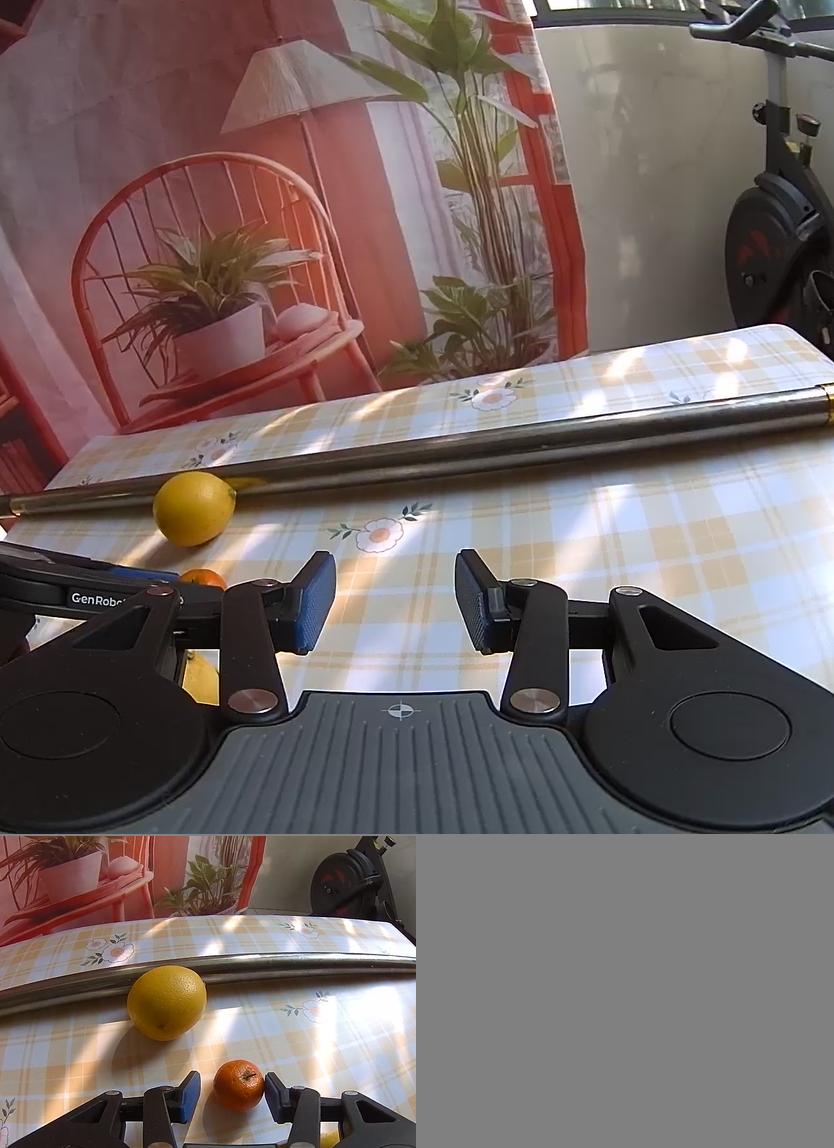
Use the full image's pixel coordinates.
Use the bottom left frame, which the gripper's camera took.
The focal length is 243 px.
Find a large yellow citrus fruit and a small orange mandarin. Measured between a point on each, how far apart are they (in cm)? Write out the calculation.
Large yellow citrus fruit: at (166, 1002), depth ≈ 15.8 cm
Small orange mandarin: at (238, 1084), depth ≈ 14.8 cm
Difference across the image ≈ 7.1 cm
Depth difference = 15.8 - 14.8 = 1.0 cm
Total distance = √(difference across the image² + depth difference²) = √(7.1² + 1.0²) = 7.2 cm
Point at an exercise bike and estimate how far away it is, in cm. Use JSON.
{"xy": [365, 885], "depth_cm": 82.4}
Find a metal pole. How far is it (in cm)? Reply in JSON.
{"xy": [284, 963], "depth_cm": 23.7}
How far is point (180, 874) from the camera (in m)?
0.580
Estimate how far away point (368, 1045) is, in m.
0.219
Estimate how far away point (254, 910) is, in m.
1.340
